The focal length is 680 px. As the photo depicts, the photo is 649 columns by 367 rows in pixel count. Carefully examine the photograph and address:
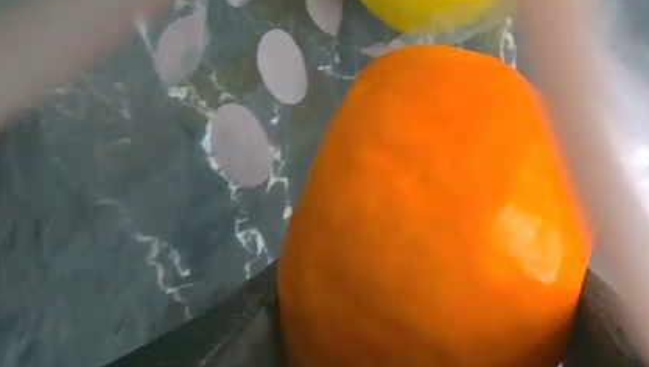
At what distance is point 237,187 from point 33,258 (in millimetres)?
77

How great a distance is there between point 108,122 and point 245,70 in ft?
0.19

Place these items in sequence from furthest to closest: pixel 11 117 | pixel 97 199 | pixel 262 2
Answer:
pixel 262 2 → pixel 97 199 → pixel 11 117

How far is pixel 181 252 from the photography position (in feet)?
0.80

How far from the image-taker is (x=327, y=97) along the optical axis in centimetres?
29.0

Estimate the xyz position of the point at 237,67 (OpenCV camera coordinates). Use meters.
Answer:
(-0.030, -0.041, 0.247)

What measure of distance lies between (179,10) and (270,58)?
1.76 inches

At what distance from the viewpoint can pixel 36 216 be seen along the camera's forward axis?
200 millimetres

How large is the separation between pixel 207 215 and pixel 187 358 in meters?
0.16

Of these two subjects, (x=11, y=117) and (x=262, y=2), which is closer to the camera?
(x=11, y=117)

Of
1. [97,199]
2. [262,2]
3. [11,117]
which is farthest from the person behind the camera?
[262,2]

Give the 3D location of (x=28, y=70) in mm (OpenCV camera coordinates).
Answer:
(-76, -29, 190)

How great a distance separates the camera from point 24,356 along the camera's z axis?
0.20m

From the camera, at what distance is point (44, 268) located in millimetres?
205

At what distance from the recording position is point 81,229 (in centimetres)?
21.2

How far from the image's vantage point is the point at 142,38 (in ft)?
0.70

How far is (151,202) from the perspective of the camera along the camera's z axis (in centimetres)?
22.9

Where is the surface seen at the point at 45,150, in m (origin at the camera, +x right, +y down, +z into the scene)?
(-0.074, -0.009, 0.198)

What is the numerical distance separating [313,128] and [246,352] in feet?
0.63

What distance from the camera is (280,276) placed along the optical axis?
122 mm

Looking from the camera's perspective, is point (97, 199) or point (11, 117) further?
point (97, 199)

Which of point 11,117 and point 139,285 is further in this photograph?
point 139,285

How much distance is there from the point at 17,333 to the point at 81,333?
2.0 cm
